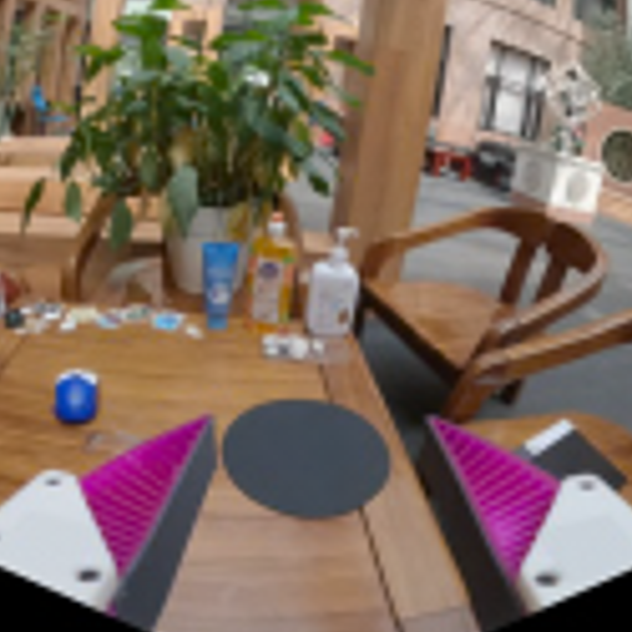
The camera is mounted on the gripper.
[request] Say the depth of the round dark grey mouse mat. (Unit: metres) A rough figure will do.
[reply] 0.5 m
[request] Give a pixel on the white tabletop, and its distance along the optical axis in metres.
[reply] not visible
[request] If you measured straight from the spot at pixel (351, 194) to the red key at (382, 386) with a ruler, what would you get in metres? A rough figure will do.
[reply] red key not visible
[request] The spot at pixel (619, 356) vs the spot at pixel (437, 341), which is nearer the lens?
[reply] the spot at pixel (437, 341)
[request] What's the depth to the wooden table at (58, 422) in metres? A rough figure will do.
[reply] 0.5 m
[request] does the spot at pixel (518, 573) exceed 0.031 m in distance from the camera
Return a boolean.
[reply] true
